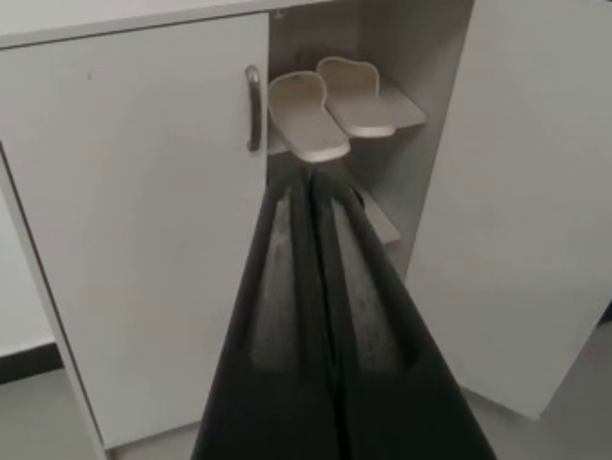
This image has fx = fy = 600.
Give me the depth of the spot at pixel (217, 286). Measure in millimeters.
around 775 mm
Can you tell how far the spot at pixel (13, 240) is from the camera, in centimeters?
around 95.9 cm
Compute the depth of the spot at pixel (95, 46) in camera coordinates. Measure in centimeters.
around 50.0 cm
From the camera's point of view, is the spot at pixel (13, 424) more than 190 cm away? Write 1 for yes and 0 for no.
0
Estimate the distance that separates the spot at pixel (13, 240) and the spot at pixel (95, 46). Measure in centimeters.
around 58.0 cm
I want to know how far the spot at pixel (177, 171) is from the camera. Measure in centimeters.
around 62.5 cm
